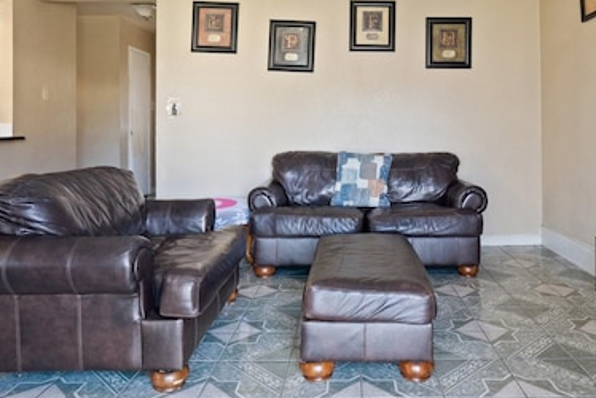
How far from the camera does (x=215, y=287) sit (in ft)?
7.18

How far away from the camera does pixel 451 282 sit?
3.18 m

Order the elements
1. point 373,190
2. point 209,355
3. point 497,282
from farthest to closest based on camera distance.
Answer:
point 373,190, point 497,282, point 209,355

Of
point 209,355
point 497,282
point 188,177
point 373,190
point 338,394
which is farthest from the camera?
point 188,177

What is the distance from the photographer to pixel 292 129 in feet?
14.7

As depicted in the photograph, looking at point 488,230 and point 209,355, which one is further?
point 488,230

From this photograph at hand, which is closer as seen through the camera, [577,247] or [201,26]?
[577,247]

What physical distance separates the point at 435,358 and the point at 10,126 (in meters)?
4.36

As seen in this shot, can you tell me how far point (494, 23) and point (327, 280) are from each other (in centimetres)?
350

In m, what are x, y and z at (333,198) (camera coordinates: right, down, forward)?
(0.35, -0.02, 3.97)

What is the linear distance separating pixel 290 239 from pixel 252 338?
1.13 m

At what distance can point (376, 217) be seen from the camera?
11.2ft

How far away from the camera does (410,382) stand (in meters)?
1.90

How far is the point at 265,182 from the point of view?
4.57m

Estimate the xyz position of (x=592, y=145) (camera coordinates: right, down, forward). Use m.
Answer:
(2.30, -0.41, 3.03)

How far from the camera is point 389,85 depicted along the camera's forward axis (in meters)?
4.25

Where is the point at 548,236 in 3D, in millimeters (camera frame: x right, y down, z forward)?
(2425, 364, 3876)

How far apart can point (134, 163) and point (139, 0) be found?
2952 mm

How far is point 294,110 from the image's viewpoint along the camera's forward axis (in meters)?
4.45

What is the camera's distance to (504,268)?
3420 millimetres

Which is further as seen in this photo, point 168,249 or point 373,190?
point 373,190

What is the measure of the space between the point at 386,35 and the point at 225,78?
1696 mm

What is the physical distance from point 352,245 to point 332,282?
1.93 ft
